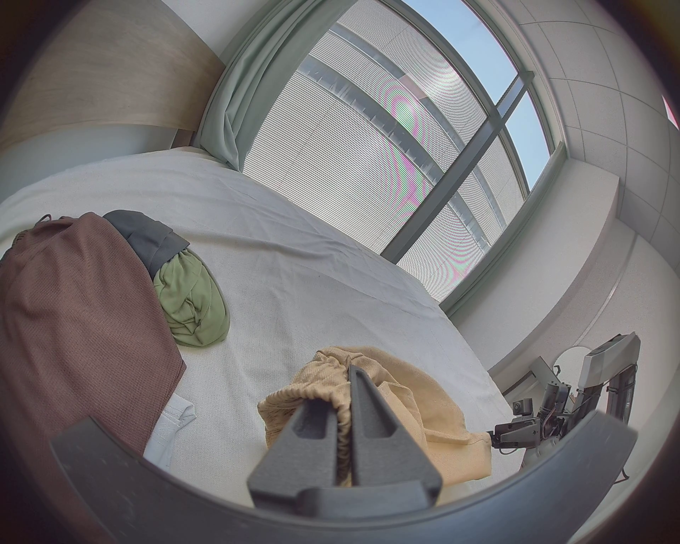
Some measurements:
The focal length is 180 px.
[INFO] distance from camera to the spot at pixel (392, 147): 1.062 m
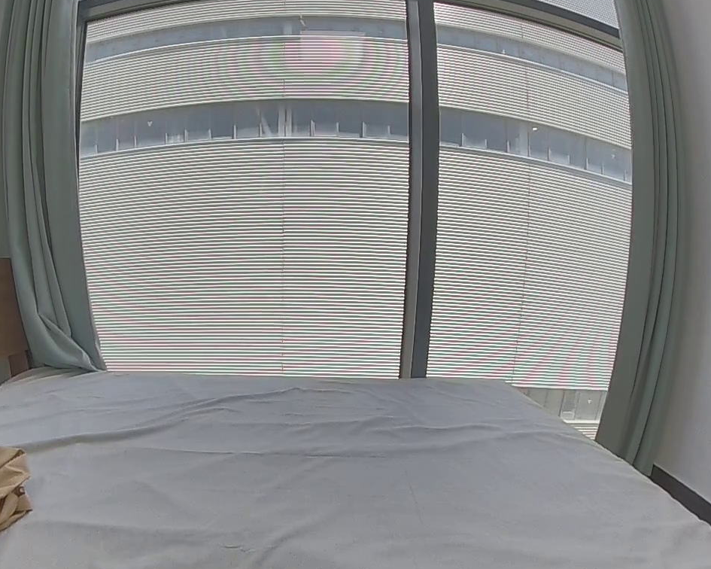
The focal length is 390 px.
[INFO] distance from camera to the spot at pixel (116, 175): 1.399 m
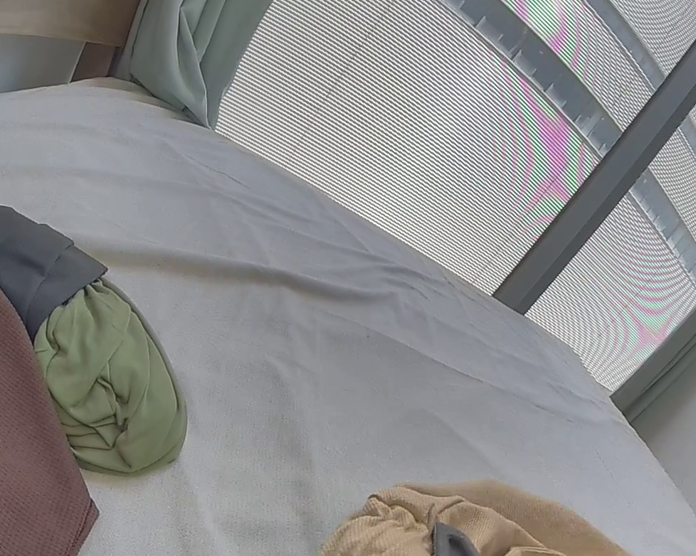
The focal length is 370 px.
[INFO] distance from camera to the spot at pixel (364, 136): 1.151 m
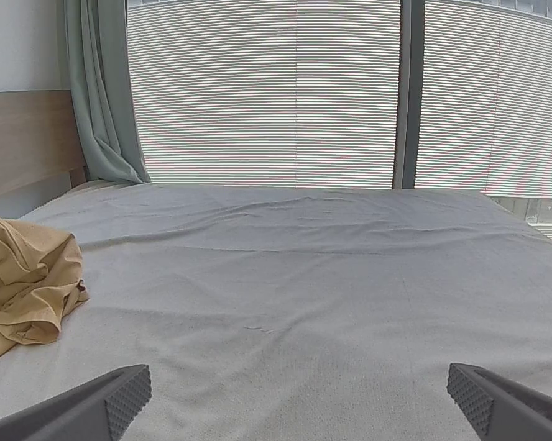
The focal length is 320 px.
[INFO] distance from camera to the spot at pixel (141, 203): 1.224 m
